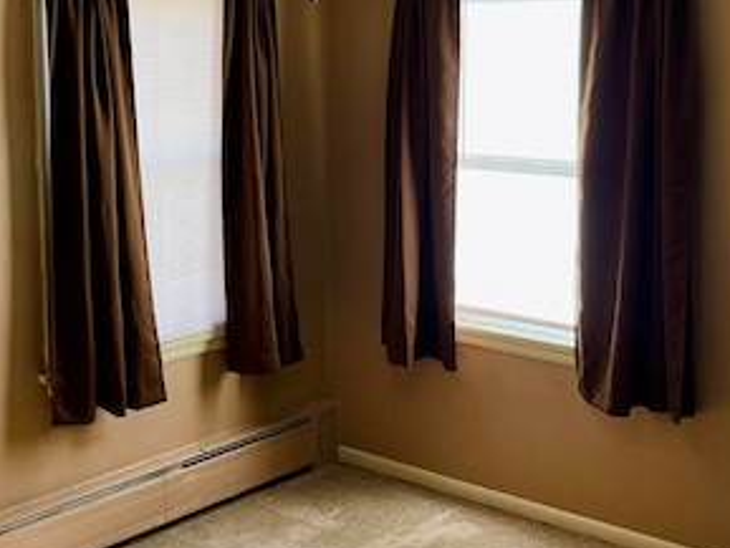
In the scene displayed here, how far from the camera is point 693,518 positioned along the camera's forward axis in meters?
4.18

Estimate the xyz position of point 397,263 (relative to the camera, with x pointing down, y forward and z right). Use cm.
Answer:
(-4, 453, 12)

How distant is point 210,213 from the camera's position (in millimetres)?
4461

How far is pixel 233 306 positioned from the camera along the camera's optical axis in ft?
14.7

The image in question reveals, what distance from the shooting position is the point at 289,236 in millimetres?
4627

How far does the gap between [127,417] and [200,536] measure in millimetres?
506

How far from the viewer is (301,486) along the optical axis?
189 inches

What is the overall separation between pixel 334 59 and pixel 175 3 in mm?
821

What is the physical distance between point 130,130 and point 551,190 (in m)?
1.53

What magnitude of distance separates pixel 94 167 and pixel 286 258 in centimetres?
99

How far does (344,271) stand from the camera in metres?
4.92

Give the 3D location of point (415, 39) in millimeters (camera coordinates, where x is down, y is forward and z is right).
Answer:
(-867, 4369, 184)

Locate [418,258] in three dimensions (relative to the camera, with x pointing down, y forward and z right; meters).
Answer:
(-0.06, 4.53, 0.20)

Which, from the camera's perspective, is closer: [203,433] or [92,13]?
[92,13]

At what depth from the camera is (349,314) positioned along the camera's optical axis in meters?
4.94

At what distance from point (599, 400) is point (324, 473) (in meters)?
1.29

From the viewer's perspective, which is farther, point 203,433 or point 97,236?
point 203,433

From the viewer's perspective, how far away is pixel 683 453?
4.16 m

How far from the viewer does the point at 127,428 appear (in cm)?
425

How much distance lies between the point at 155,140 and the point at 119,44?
0.44m
